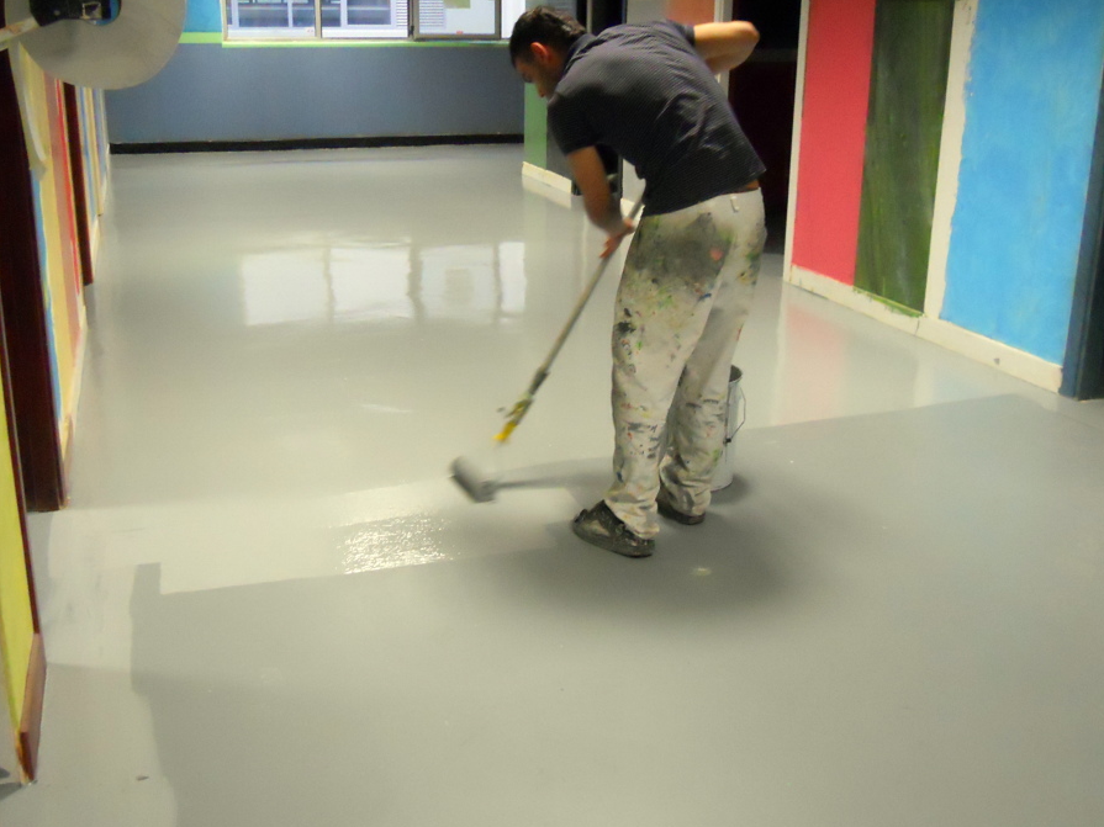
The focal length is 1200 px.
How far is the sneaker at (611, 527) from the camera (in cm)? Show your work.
Edge pixels: (583, 509), (644, 557)
Physical size across the line of sight ≈ 22.6 cm
Size in the image = sqrt((644 - 583)^2 + (557 - 509)^2) = 78 px
Distance = focal length * physical size / size in the image = 1200 * 22.6 / 78 = 347.7 cm
